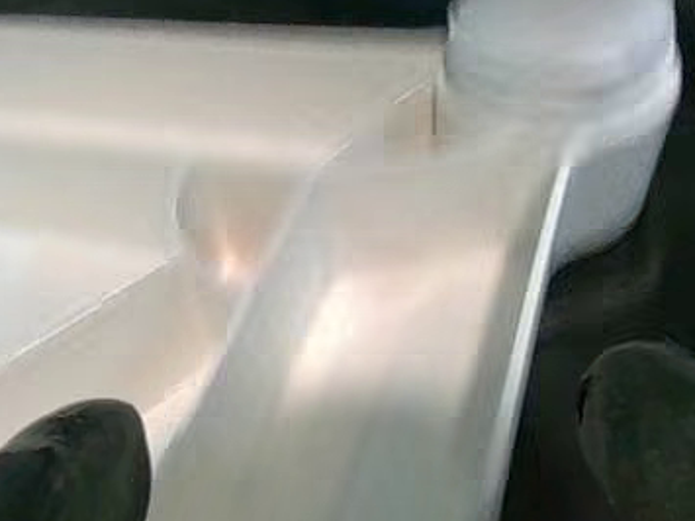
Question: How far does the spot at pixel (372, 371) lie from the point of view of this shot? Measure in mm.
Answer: I'd say 163 mm.

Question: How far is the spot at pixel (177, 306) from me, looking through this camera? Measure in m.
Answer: It's about 0.176 m away.

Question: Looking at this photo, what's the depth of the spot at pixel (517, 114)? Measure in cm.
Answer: Close to 20.4 cm.

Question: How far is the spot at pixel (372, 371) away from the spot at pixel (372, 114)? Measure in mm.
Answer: They're about 66 mm apart.

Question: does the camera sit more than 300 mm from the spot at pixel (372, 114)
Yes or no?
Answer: no

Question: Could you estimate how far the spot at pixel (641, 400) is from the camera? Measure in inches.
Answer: That's 3.6 in.

